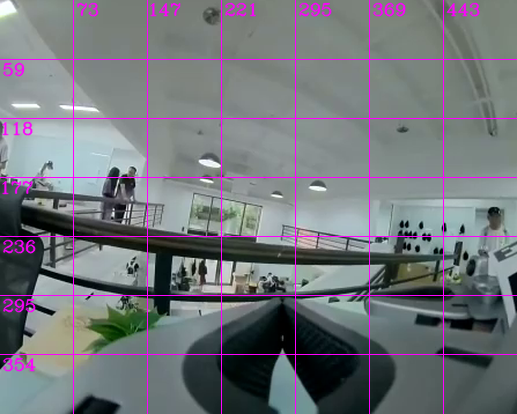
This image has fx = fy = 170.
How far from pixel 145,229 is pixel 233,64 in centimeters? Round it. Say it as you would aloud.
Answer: Three hundred thirty-eight centimetres
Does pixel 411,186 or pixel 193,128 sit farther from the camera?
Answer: Pixel 193,128
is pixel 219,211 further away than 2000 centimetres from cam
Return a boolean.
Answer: False
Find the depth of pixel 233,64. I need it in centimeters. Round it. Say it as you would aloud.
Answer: Two hundred sixty-seven centimetres
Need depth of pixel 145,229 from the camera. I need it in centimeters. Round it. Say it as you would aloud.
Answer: Fifty-five centimetres
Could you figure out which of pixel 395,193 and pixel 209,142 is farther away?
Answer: Pixel 209,142
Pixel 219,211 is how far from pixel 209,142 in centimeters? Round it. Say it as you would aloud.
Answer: Two hundred eighty-one centimetres
